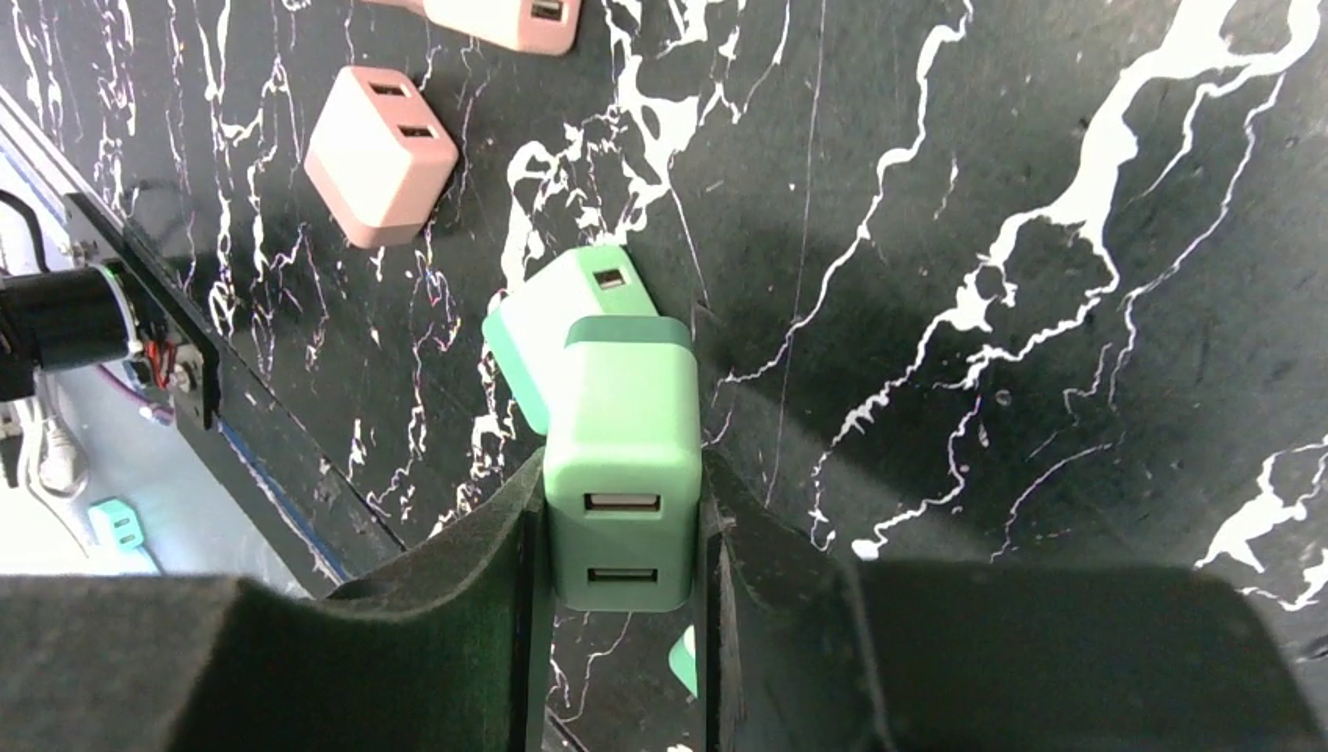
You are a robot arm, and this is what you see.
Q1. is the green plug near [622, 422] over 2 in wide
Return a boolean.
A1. false

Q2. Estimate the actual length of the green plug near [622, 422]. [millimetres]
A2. It comes to about 58 mm.

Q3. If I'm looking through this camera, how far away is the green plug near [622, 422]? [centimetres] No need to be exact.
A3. Somewhere near 12 cm.

